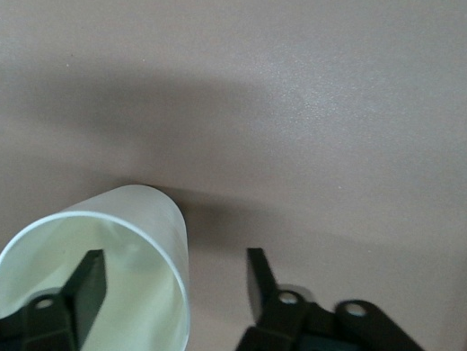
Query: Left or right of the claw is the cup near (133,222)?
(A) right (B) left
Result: (B)
